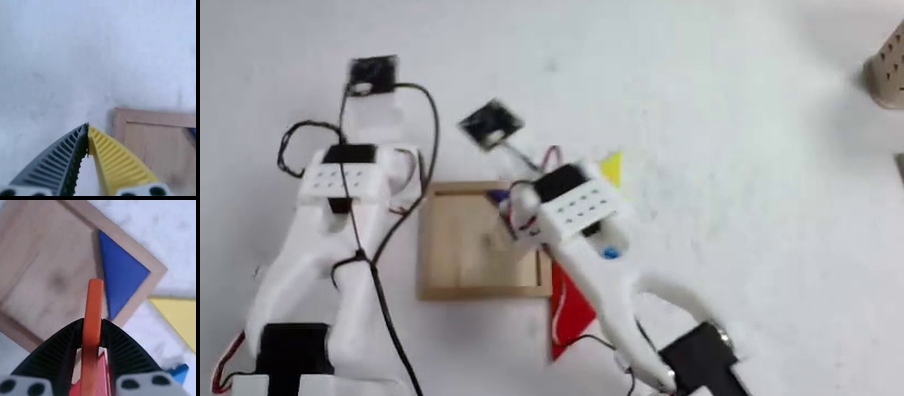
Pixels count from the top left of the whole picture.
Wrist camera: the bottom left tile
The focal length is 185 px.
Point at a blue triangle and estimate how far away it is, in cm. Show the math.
Pixel: (120, 275)
Opposite edges: (104, 275), (147, 269)
Size in the image = √((147 − 104)² + (275 − 269)²) = 43 px
Real size ≈ 3.5 cm
Depth = focal length × real size / size in the image = 185 × 3.5 / 43 = 15.1 cm
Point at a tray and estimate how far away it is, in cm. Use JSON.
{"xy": [36, 269], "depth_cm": 14.9}
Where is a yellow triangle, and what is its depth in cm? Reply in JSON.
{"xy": [191, 323], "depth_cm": 15.5}
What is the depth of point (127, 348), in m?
0.099
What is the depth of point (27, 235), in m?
0.144
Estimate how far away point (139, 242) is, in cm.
14.9
